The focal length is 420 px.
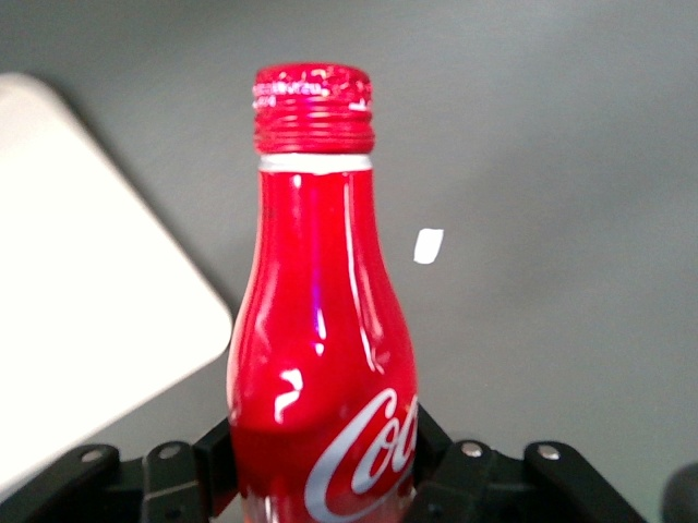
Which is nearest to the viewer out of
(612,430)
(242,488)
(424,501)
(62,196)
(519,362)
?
(424,501)

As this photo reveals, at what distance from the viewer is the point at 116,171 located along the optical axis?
1.091ft

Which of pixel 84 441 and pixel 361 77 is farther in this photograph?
pixel 84 441

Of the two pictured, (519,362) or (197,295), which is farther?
(519,362)

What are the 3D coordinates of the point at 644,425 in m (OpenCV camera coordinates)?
(0.293, 0.165, 0.420)

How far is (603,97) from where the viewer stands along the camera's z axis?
1.049 ft

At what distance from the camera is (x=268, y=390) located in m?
0.103

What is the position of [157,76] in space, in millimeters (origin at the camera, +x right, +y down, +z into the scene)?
(-147, -139, 311)

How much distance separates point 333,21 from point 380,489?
303 millimetres

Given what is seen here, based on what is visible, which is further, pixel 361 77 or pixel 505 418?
pixel 505 418

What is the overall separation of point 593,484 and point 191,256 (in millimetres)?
331

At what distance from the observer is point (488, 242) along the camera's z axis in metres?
0.355

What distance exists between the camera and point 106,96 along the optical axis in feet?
1.034

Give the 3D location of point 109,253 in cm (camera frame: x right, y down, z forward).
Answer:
(-20.7, -0.8, 35.3)

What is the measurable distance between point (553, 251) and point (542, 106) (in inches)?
4.72

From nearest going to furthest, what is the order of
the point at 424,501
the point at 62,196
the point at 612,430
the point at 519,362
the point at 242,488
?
the point at 424,501 → the point at 242,488 → the point at 62,196 → the point at 519,362 → the point at 612,430

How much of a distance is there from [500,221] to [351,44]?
0.182 metres

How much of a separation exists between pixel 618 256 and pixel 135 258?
415 millimetres

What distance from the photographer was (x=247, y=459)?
0.365 feet

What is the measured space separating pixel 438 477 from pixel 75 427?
17.57 inches

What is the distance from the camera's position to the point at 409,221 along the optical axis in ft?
1.142

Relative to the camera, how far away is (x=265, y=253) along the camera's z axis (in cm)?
10.3

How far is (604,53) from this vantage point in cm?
31.0
